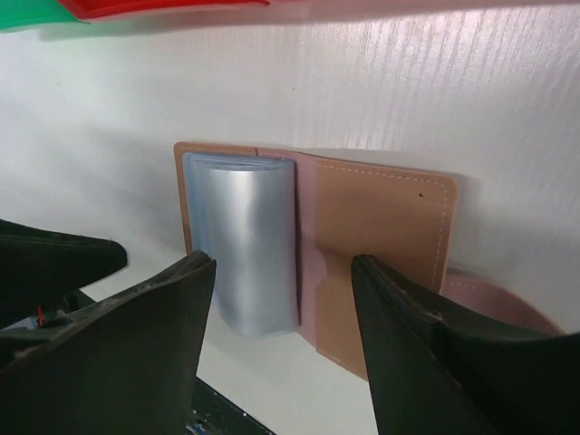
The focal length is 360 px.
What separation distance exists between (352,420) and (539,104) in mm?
190

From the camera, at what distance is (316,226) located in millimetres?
166

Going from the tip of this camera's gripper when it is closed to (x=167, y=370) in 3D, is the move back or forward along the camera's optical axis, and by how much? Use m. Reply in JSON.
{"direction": "back", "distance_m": 0.055}

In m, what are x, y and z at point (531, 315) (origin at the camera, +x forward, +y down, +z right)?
(0.136, 0.038, 0.092)

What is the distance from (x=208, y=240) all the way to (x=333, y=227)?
6.5 centimetres

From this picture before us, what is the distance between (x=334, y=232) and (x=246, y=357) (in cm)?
13.4

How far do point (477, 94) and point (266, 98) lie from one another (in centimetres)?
9.1

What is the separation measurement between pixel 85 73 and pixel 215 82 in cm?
11.6

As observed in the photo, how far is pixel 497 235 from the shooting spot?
138 mm

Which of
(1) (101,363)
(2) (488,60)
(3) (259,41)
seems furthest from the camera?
(3) (259,41)

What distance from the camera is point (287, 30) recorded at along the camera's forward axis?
156 mm

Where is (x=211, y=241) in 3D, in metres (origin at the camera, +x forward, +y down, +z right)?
(0.181, 0.012, -0.039)

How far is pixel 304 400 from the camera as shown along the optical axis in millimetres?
229

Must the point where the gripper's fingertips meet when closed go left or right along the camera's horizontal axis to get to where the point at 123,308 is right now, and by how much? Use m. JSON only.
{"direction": "left", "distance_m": 0.037}

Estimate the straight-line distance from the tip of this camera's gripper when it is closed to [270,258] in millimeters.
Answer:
24

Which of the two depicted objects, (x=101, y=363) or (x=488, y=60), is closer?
(x=101, y=363)

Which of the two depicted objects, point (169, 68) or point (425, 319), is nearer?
point (425, 319)

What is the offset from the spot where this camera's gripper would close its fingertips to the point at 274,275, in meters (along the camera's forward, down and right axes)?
(0.026, 0.010, -0.005)

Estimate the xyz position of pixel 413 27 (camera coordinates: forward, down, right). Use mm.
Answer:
(130, -70, 46)

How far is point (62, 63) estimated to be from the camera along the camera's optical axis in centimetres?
24.9

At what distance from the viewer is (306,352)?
21.4 cm

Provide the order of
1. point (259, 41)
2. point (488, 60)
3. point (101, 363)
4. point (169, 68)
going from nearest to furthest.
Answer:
1. point (101, 363)
2. point (488, 60)
3. point (259, 41)
4. point (169, 68)

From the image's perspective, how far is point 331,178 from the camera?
15.5 cm

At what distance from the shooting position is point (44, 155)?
306mm

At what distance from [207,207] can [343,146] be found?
0.071 meters

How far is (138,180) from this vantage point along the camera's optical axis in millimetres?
246

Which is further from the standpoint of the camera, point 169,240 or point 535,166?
point 169,240
